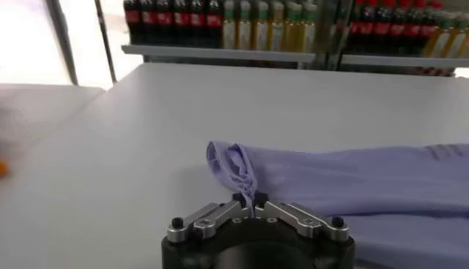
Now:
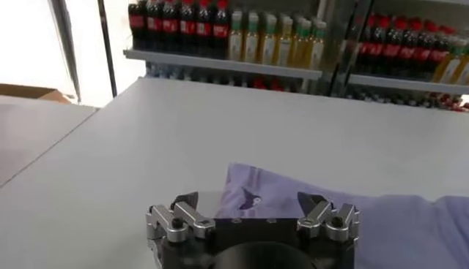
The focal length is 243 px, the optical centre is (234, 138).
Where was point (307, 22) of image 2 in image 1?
[298, 6]
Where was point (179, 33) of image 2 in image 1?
[174, 25]
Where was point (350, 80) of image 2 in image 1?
[343, 60]
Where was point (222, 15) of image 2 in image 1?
[215, 5]
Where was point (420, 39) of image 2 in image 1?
[409, 15]
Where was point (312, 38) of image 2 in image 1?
[303, 21]
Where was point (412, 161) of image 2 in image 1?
[397, 117]
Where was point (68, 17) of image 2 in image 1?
[64, 20]
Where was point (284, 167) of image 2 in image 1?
[279, 126]
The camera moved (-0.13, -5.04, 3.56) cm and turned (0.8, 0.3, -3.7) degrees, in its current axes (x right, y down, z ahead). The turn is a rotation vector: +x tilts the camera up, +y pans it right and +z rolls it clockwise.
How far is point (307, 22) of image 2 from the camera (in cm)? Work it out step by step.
In image 1: (298, 6)
Lens distortion: small
Without the rotation = (298, 6) rotated by (-0.8, -0.3, 3.7) degrees = (304, 15)
Shift in y = 15 - 22 = -7 px, too small to triangulate
Depth by eye ≈ 103.1 cm
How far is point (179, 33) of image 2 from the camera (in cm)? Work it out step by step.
In image 1: (174, 25)
Lens distortion: small
Without the rotation = (174, 25) rotated by (-0.8, -0.3, 3.7) degrees = (180, 25)
Shift in y = 25 - 33 = -8 px, too small to triangulate
Depth by eye ≈ 104.7 cm
